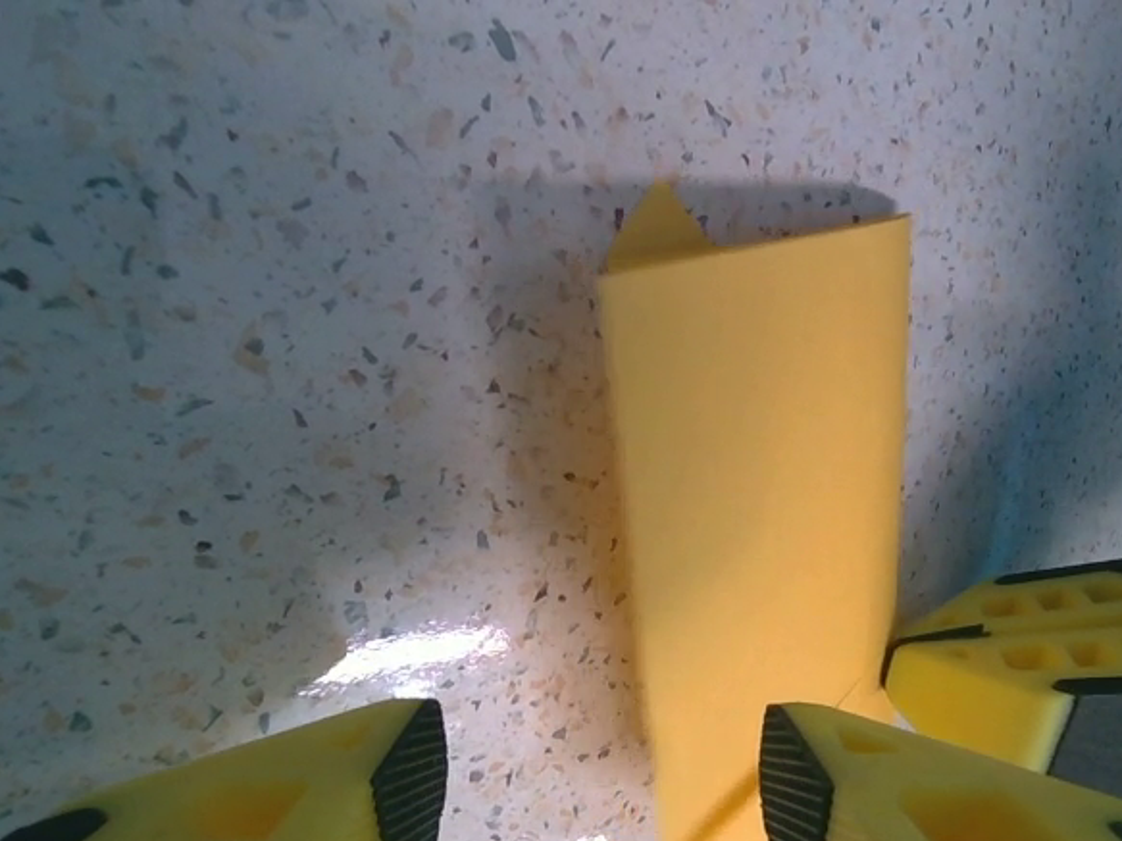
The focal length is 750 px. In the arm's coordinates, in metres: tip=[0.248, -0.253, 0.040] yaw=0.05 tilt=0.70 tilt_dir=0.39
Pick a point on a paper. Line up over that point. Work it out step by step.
Paper: pixel (757, 356)
Spot straight below the gripper: (479, 640)
Error right in the picture ≈ 0.056 m
Error up in the picture ≈ 0.040 m
Picture right, in the arm's axes = (cos(yaw), sin(yaw)) = (cos(0.05), sin(0.05)) = (0.999, 0.050)
Picture up, in the arm's axes = (-sin(yaw), cos(yaw)) = (-0.050, 0.999)
Move = error right * picture right + error up * picture up = 0.056 * (0.999, 0.050) + 0.040 * (-0.050, 0.999) = (0.054, 0.043) m
Goal = tip + move = (0.248, -0.253) + (0.054, 0.043) = (0.302, -0.210) m
Length of the move = sqrt(0.054^2 + 0.043^2) = 0.069 m
Lined up before the move (within 0.02 m)? 0.069 >= 0.02, so no
